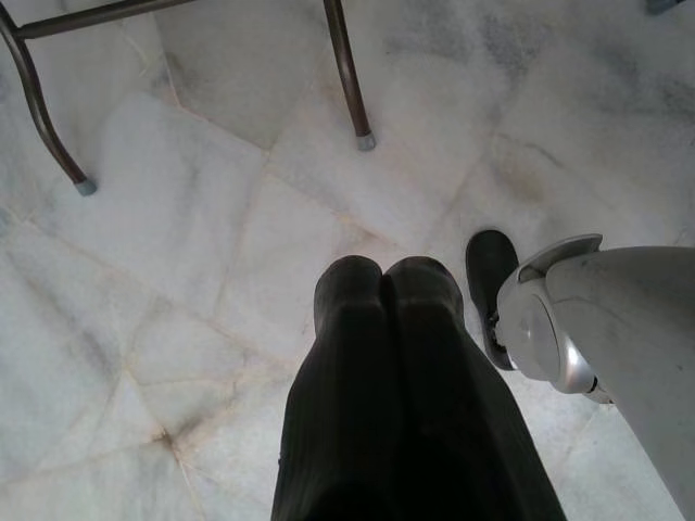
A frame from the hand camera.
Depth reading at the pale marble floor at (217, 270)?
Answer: about 692 mm
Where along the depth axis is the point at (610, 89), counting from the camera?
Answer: about 590 mm
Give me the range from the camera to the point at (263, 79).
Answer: about 662 mm
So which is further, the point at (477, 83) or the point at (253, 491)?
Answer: the point at (253, 491)
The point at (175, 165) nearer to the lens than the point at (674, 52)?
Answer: no
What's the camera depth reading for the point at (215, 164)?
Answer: about 682 mm
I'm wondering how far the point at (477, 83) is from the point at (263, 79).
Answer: about 306 mm
